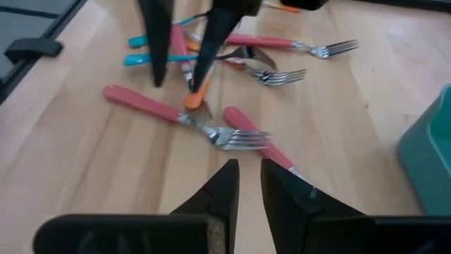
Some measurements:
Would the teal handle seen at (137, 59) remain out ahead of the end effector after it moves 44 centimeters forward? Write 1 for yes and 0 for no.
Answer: 0
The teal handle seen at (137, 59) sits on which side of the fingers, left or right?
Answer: Left.
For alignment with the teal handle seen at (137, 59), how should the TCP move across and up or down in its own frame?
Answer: 11.8 centimeters to the left and 3.6 centimeters up.
